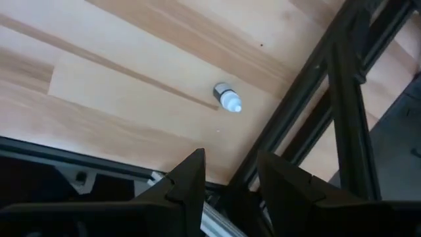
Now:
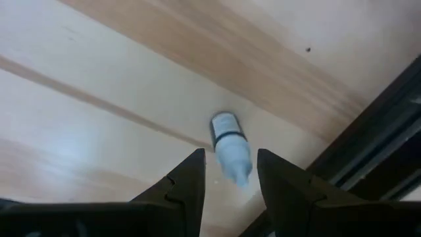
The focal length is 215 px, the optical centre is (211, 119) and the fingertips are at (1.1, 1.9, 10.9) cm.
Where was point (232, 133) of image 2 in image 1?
[228, 90]
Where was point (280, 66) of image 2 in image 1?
[248, 55]
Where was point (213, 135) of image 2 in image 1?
[218, 94]
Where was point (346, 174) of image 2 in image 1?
[290, 116]
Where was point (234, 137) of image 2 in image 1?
[231, 90]
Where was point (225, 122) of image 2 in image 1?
[223, 87]
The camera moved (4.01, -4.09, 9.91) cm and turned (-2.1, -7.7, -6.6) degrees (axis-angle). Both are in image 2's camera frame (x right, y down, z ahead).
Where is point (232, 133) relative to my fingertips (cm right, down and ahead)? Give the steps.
In image 1: (228, 90)
Lens distortion: small
Without the rotation = (228, 90) rotated by (2.1, 7.7, 6.6) degrees = (261, 85)
Parallax in y = 85 - 133 = -48 px
Pixels from centre = 85 - 119 = -34 px
Depth = (focal length · move down - pixels from centre · move ahead) / parallax = (215 · (-4.09) - (-34) · 9.91) / (-48) = (-879.35 - (-336.94)) / (-48) = -542.41 / (-48) = 11.3 cm
Right of the camera = (x - centre x) · depth / focal length = (232 - 211) · 11.3 / 215 = 1.1 cm
Down from the camera = (y - centre y) · depth / focal length = (133 - 119) · 11.3 / 215 = 0.7 cm
Offset = (right, down, depth) - fingertips = (1.1, 0.7, 11.3) - (1.1, 1.9, 10.9) = (0.0, -1.2, 0.4) cm
If I closed now, would that point be between the fingertips? maybe
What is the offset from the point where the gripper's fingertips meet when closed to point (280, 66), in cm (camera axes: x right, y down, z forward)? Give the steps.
In image 1: (248, 55)
Lens distortion: small, but the shift is too small to rely on once the turn is undone
Depth by eye ≈ 12.4 cm
Right of the camera = (x - centre x) · depth / focal length = (280 - 211) · 12.4 / 215 = 4.0 cm
Down from the camera = (y - centre y) · depth / focal length = (66 - 119) · 12.4 / 215 = -3.1 cm
Offset = (right, down, depth) - fingertips = (4.0, -3.1, 12.4) - (1.1, 1.9, 10.9) = (2.9, -5.0, 1.5) cm
If I closed now, would that point be between the fingertips? no
